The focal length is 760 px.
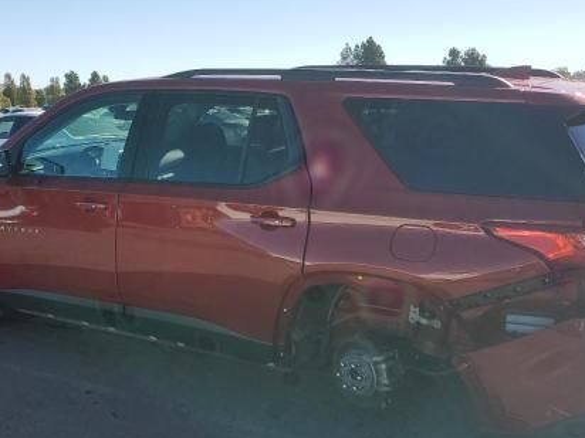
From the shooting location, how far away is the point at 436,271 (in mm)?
3334

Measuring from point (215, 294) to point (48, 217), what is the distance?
52.8 inches

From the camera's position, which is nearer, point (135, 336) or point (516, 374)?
point (516, 374)

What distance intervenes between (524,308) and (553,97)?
91 centimetres

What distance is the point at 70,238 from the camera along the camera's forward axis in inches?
181

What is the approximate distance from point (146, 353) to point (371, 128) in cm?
233

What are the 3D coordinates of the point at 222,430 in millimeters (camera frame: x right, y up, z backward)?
(-369, -1109, -3916)

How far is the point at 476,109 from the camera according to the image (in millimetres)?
3428

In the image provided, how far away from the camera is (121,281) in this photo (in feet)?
14.5

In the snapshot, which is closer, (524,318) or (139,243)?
(524,318)

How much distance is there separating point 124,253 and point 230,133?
3.10 feet

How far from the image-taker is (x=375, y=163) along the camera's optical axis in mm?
3617

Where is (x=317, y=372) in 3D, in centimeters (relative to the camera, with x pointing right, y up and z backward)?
(13, -82, -399)

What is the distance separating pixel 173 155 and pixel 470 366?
2013 mm

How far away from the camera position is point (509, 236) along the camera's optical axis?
3197 mm

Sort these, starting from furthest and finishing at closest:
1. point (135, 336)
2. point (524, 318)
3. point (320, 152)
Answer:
1. point (135, 336)
2. point (320, 152)
3. point (524, 318)

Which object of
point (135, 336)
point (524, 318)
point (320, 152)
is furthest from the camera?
point (135, 336)

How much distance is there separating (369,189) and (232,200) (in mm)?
771

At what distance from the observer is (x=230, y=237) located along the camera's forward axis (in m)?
3.94

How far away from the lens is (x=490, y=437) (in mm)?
3414

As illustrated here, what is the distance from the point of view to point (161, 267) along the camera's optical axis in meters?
4.22

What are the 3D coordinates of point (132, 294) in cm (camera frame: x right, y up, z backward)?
(-93, -44, -438)
